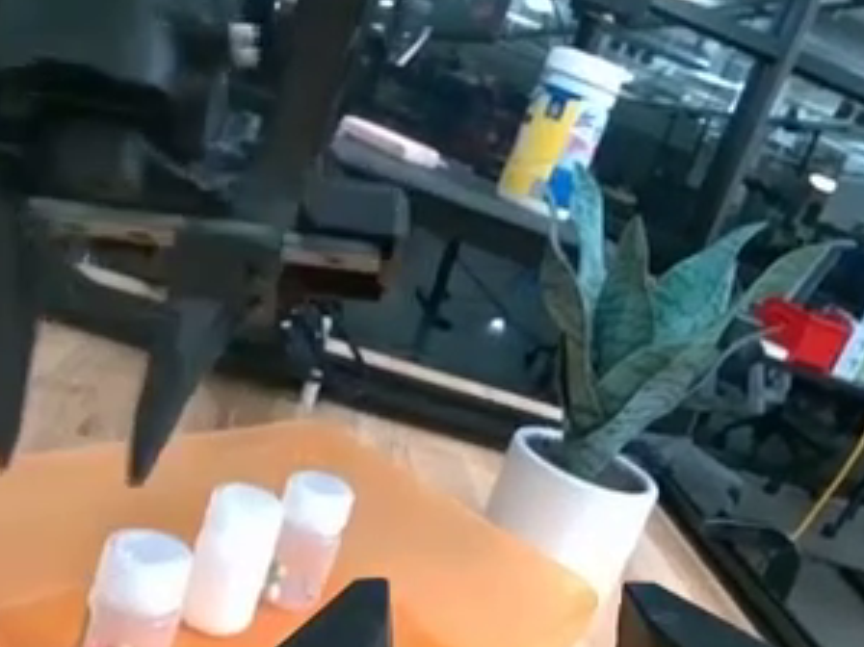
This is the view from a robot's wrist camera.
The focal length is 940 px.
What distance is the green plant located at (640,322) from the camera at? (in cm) 54
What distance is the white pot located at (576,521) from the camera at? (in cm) 54
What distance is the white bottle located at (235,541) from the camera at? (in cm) 40
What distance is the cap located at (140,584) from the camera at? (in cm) 33
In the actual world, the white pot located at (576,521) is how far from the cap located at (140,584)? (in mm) 283
